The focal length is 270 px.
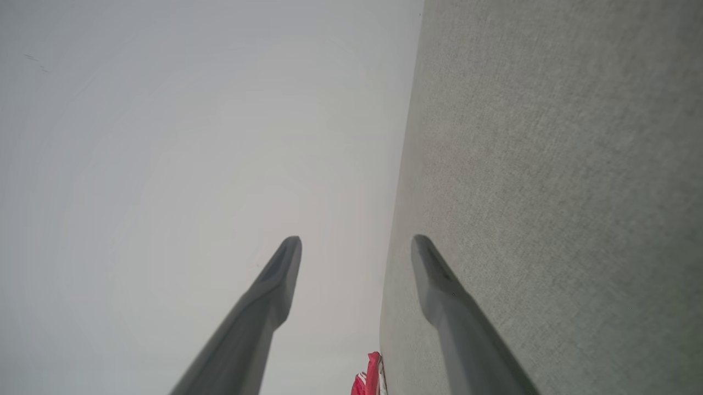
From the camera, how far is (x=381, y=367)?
62.3cm

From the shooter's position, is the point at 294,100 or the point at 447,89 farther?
the point at 294,100

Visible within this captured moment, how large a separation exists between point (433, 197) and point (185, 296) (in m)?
0.769

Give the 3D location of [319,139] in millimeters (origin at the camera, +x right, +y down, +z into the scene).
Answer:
(-67, -123, 582)

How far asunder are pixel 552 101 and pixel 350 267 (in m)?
0.650

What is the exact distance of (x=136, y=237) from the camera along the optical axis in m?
0.652

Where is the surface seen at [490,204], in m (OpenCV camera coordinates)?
(0.092, 0.005, 0.181)

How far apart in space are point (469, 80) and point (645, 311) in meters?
0.167

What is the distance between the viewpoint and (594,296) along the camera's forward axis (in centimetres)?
11.7

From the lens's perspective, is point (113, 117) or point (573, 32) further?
point (113, 117)

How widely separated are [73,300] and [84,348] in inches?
10.06

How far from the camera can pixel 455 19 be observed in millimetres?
223

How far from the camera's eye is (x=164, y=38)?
46.5 centimetres

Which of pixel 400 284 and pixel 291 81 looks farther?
pixel 291 81

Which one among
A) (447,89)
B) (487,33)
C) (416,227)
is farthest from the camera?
(416,227)

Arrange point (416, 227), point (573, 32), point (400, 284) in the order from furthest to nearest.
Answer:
1. point (400, 284)
2. point (416, 227)
3. point (573, 32)

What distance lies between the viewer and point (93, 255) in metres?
0.684

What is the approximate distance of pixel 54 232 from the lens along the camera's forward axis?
2.115ft

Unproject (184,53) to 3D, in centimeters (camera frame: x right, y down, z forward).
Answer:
(-29.8, -25.7, 48.1)

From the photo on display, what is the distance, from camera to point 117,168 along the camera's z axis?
0.569m

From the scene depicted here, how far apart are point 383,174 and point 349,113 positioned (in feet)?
0.519

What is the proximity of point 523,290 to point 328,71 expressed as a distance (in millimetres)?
487

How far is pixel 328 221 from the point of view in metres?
0.683
